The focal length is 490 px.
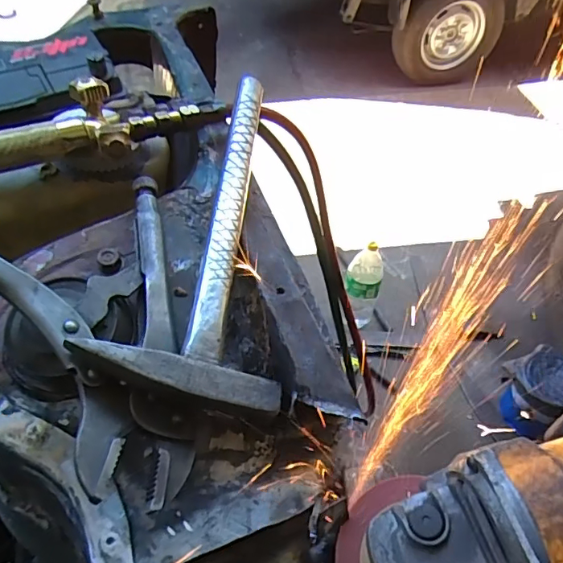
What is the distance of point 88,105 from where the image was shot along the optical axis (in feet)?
1.19

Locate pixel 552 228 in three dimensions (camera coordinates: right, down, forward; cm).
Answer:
(75.3, -14.6, 136.7)

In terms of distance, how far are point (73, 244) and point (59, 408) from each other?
114 millimetres

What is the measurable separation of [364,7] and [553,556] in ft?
8.84

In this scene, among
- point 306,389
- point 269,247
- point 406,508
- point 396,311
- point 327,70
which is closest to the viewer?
point 406,508

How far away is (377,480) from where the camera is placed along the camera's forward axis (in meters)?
0.29

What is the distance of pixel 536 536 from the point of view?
0.19 m

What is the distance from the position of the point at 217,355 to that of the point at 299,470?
0.08 metres

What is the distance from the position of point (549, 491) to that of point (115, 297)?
0.804 feet

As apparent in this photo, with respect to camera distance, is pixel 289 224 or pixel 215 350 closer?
pixel 215 350

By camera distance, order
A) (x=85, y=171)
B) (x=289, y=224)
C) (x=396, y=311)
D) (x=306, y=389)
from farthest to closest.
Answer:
(x=396, y=311) → (x=289, y=224) → (x=85, y=171) → (x=306, y=389)

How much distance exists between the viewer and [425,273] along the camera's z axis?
186.9 cm

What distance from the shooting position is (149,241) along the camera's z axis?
1.068 ft

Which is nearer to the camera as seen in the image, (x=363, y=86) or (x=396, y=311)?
(x=396, y=311)

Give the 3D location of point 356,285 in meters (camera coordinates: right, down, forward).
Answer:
(0.216, 0.013, 1.415)

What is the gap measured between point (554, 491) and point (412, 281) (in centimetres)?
157.5

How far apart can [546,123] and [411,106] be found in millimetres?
675

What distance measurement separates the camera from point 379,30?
8.236ft

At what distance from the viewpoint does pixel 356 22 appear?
2.47m

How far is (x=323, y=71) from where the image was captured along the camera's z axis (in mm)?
2576

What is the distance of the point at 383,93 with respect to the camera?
2728 millimetres

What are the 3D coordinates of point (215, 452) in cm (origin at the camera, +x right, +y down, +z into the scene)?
(-3.9, 10.2, 29.3)

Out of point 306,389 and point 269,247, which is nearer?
point 306,389
